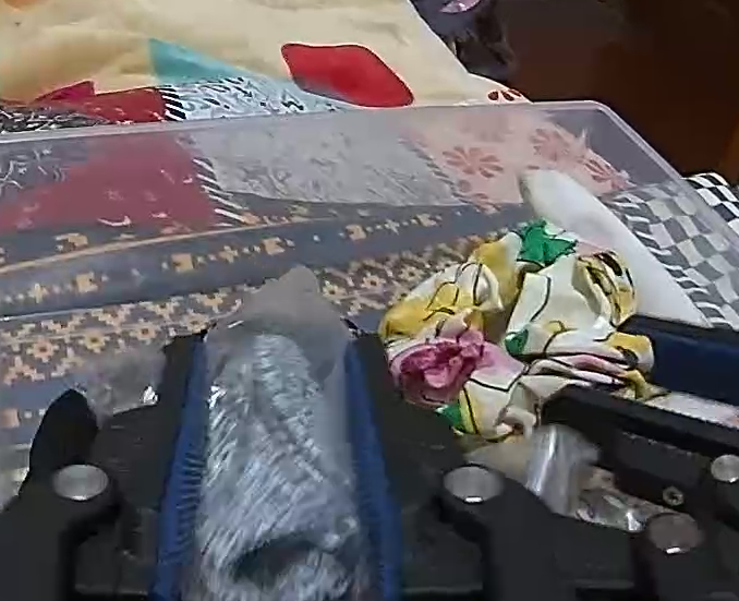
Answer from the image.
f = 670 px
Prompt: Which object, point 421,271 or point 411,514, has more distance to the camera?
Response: point 421,271

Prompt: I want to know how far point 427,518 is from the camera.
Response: 8.8 cm

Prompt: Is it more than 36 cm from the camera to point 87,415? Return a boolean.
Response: false

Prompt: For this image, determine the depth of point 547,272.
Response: 17.2 cm

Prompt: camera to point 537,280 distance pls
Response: 17.0 cm

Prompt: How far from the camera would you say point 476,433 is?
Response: 15.1 cm

